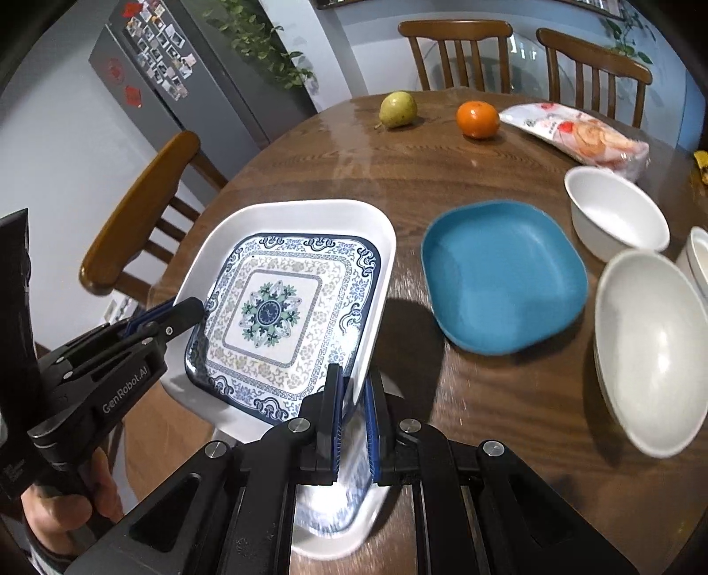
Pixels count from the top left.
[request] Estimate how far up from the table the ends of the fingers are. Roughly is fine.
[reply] 3 inches
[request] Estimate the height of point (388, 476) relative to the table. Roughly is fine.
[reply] 4 inches
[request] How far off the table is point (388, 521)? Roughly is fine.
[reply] 0 inches
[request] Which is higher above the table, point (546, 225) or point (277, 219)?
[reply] Point (277, 219)
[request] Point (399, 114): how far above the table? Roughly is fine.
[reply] 1 inch
